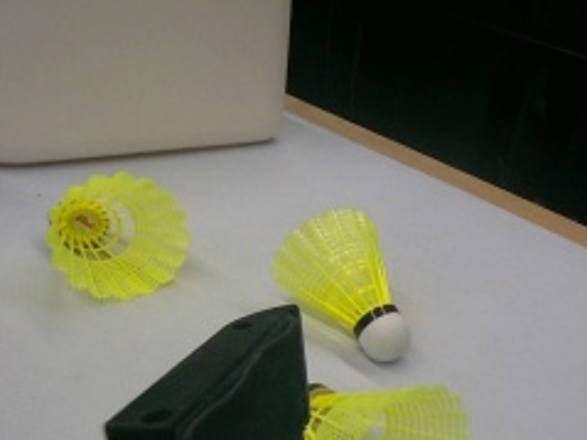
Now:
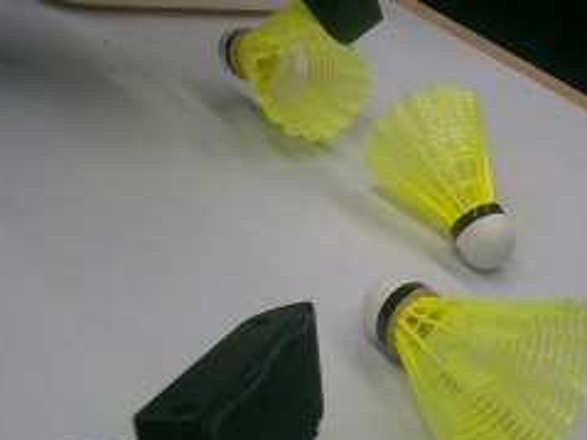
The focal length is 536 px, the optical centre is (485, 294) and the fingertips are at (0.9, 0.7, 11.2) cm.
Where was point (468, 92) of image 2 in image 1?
[360, 213]
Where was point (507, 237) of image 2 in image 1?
[402, 332]
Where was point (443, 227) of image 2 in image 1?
[347, 327]
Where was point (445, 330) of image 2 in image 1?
[330, 423]
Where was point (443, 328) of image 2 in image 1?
[327, 421]
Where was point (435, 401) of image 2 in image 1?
out of view
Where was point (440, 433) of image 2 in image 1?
out of view
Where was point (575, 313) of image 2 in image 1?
[443, 395]
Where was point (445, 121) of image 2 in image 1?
[340, 240]
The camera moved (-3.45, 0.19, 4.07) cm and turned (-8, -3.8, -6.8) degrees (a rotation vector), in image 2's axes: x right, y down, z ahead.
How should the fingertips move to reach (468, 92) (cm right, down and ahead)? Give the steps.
Match in image 1: (360, 213)
Lens distortion: small
Without the rotation = (360, 213) rotated by (8, 3.8, 6.8) degrees = (409, 123)
Parallax in x = 409 - 468 = -59 px
Pixels from centre = 409 - 485 = -76 px
Depth = (focal length * move right - pixels from centre * move ahead) / parallax = (536 * (-3.45) - (-76) * 4.07) / (-59) = (-1849.2 - (-309.32)) / (-59) = -1539.88 / (-59) = 26.1 cm
Right of the camera = (x - centre x) * depth / focal length = (468 - 485) * 26.1 / 536 = -0.8 cm
Down from the camera = (y - centre y) * depth / focal length = (92 - 294) * 26.1 / 536 = -9.8 cm
From the fingertips = (right, down, depth) - fingertips = (-0.8, -9.8, 26.1) - (0.9, 0.7, 11.2) = (-1.7, -10.5, 14.9) cm
Would the fingertips close on that exact spot? no
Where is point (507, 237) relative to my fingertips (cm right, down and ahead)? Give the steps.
Match in image 1: (402, 332)
Lens distortion: small
Without the rotation = (402, 332) rotated by (8, 3.8, 6.8) degrees = (439, 249)
Parallax in x = 439 - 507 = -68 px
Pixels from centre = 439 - 485 = -46 px
Depth = (focal length * move right - pixels from centre * move ahead) / parallax = (536 * (-3.45) - (-46) * 4.07) / (-68) = (-1849.2 - (-187.22)) / (-68) = -1661.98 / (-68) = 24.4 cm
Right of the camera = (x - centre x) * depth / focal length = (507 - 485) * 24.4 / 536 = 1.0 cm
Down from the camera = (y - centre y) * depth / focal length = (237 - 294) * 24.4 / 536 = -2.6 cm
From the fingertips = (right, down, depth) - fingertips = (1.0, -2.6, 24.4) - (0.9, 0.7, 11.2) = (0.1, -3.3, 13.2) cm
Would the fingertips close on that exact spot? no
